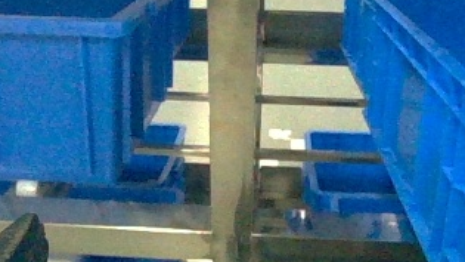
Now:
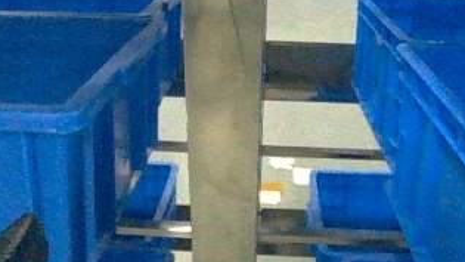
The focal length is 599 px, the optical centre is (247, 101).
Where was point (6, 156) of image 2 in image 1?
[66, 56]
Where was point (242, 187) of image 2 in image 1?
[245, 56]
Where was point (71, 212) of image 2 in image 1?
[114, 103]
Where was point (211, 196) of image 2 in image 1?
[223, 63]
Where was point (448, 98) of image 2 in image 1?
[404, 20]
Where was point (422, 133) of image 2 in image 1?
[388, 56]
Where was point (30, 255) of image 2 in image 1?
on the gripper
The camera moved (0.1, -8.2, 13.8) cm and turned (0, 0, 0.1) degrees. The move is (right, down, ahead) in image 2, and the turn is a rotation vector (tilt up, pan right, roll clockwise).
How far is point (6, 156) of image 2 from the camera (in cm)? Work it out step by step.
Match in image 1: (66, 56)
Lens distortion: small
Corrected for the turn = (66, 56) rotated by (0, 0, -0.1) degrees = (66, 56)
Disparity in y = 56 − 156 = -100 px
Pixels from centre = 56 − 101 = -45 px
Depth = (focal length × move down − pixels from centre × move ahead) ÷ disparity = (599 × (-8.2) − (-45) × 13.8) ÷ (-100) = (-4911.8 − (-621)) ÷ (-100) = -4290.8 ÷ (-100) = 42.9 cm
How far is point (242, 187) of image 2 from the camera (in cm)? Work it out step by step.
Match in image 1: (245, 56)
Lens distortion: small
Corrected for the turn = (245, 56) rotated by (0, 0, -0.1) degrees = (245, 56)
Disparity in y = 56 − 187 = -131 px
Pixels from centre = 56 − 101 = -45 px
Depth = (focal length × move down − pixels from centre × move ahead) ÷ disparity = (599 × (-8.2) − (-45) × 13.8) ÷ (-131) = (-4911.8 − (-621)) ÷ (-131) = -4290.8 ÷ (-131) = 32.8 cm
